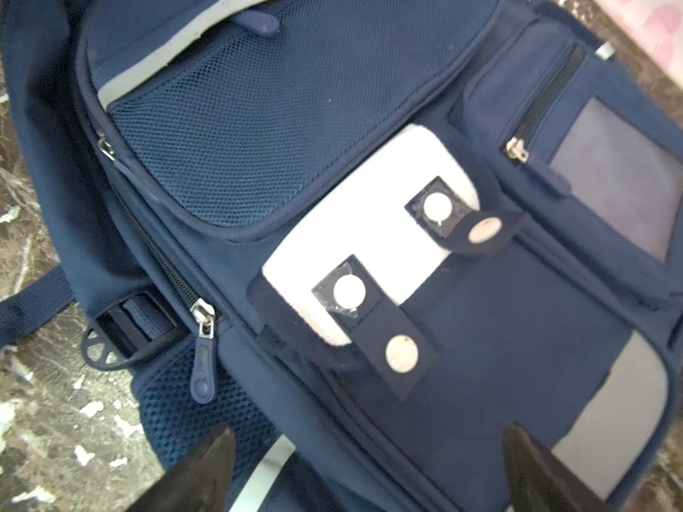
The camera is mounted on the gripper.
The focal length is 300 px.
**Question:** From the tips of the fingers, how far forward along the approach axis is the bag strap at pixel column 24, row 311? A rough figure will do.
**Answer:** 3 in.

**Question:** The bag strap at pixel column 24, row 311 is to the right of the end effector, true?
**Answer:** No.

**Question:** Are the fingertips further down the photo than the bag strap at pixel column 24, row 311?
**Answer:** Yes.

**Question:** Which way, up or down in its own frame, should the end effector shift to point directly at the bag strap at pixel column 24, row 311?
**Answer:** Down.

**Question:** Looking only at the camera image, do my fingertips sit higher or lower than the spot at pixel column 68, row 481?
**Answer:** Higher.

